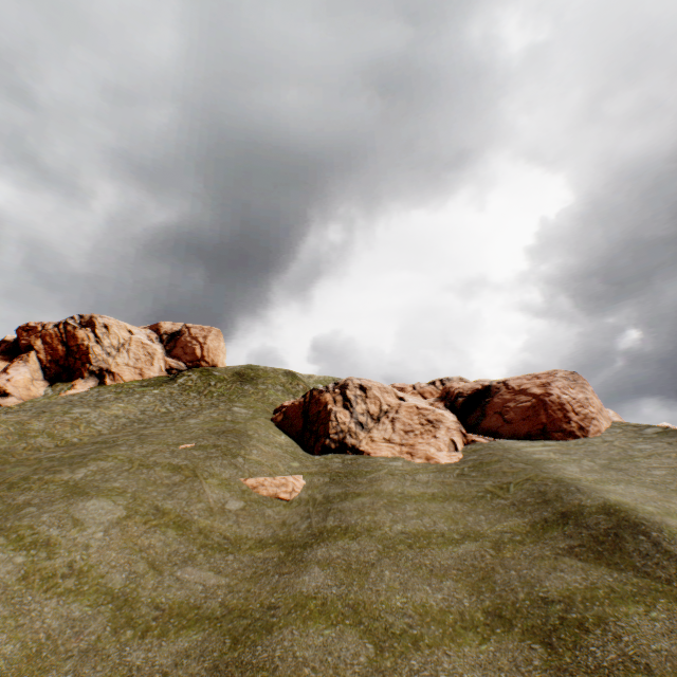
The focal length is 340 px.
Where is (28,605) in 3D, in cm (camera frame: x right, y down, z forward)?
(-733, 631, 800)

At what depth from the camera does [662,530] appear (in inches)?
312

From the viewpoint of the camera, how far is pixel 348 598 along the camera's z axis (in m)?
7.91

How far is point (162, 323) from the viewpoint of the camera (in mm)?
54000

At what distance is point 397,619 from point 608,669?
3.60 m

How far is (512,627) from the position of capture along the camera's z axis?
6570mm

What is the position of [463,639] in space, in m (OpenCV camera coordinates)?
(2.43, 5.82, 6.55)

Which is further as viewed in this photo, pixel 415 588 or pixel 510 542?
pixel 510 542

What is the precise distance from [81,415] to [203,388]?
13.6 metres

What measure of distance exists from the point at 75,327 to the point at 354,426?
4259cm

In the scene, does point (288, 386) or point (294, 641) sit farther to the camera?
point (288, 386)

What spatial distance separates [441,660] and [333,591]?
112 inches

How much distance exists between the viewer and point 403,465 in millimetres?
17797

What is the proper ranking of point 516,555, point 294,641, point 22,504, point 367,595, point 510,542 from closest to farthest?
point 294,641, point 367,595, point 516,555, point 510,542, point 22,504

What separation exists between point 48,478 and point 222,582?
10805 mm

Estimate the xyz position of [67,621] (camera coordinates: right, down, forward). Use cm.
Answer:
(-625, 651, 779)

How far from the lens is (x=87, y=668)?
675cm

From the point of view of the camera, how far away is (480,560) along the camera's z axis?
8.91 meters

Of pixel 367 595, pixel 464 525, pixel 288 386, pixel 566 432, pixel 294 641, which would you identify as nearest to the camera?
pixel 294 641

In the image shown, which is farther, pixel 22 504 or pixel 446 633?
pixel 22 504

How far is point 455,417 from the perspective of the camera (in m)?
25.4

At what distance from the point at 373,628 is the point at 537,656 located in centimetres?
297

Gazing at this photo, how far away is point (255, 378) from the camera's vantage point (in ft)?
150
